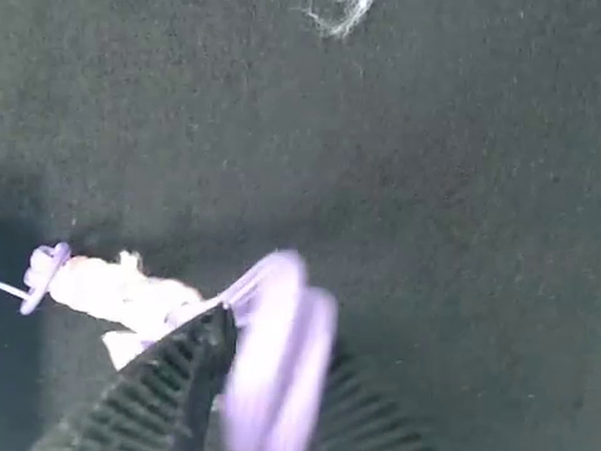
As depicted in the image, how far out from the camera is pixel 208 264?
0.182 meters

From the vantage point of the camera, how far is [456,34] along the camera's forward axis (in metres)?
0.189

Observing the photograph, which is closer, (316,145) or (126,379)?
(126,379)

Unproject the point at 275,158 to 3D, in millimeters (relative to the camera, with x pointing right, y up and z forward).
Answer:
(-8, 21, 182)

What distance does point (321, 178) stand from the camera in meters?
0.186

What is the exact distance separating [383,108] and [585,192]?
79 millimetres

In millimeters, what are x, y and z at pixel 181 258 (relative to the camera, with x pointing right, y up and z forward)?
(-38, -10, 180)

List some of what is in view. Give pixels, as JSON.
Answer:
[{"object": "purple zip charm", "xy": [275, 368]}]

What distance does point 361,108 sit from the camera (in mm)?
186

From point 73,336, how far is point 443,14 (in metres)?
0.155

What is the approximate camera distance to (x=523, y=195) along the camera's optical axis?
0.201 m

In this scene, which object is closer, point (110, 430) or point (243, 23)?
point (110, 430)

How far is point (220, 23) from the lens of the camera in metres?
0.174

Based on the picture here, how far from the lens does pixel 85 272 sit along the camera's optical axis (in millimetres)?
170

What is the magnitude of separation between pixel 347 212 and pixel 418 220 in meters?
0.025

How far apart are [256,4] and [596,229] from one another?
14.0cm

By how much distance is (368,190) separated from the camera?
19.0 centimetres

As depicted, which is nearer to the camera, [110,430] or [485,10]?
[110,430]
